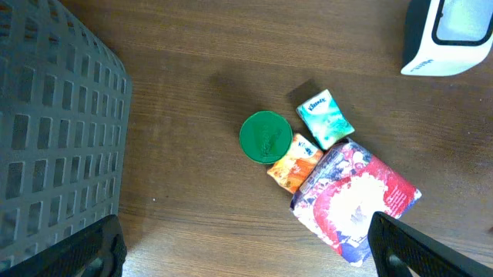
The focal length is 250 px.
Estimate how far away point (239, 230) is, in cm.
39.1
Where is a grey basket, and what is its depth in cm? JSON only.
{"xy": [65, 84], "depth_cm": 24.0}
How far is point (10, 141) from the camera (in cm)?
18.6
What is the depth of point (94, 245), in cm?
7.9
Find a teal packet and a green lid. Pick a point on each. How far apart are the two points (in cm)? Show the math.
Teal packet: at (319, 111), depth ~ 36.1 cm
Green lid: at (266, 133), depth ~ 30.9 cm
Gap across the image ~ 8.7 cm
Depth gap = 36.1 - 30.9 = 5.2 cm
Distance = sqrt(gap across the image**2 + depth gap**2) = sqrt(8.7**2 + 5.2**2) = 10.1 cm
